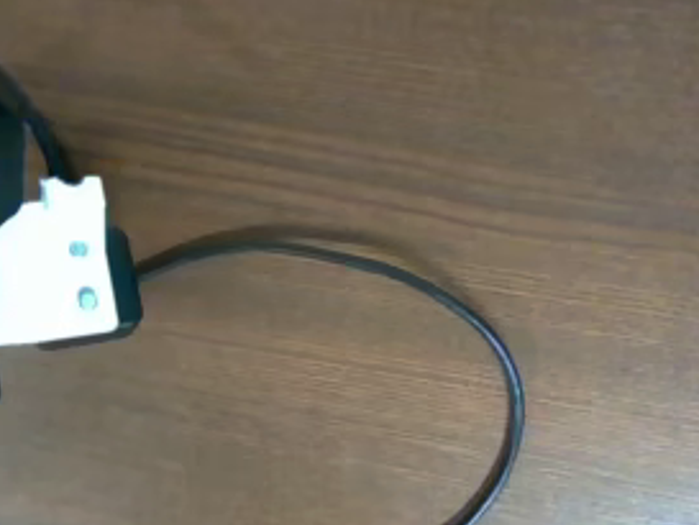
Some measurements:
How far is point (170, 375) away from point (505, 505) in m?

0.172

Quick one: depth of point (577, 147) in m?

0.380

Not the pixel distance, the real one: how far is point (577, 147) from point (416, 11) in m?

0.096

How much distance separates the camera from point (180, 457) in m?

0.401

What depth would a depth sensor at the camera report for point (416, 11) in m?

0.389

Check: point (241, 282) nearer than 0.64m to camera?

yes

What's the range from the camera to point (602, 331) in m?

0.378

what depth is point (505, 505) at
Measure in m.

0.383

